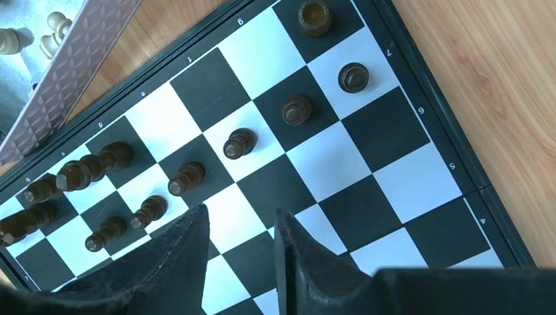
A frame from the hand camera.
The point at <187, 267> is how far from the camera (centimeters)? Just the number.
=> 10.6
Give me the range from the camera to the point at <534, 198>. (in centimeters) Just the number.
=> 23.2
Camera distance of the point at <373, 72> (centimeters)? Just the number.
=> 20.5
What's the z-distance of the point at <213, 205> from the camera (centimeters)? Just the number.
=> 23.4
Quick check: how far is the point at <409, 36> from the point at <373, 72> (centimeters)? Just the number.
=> 2.4
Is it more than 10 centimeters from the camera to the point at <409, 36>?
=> yep
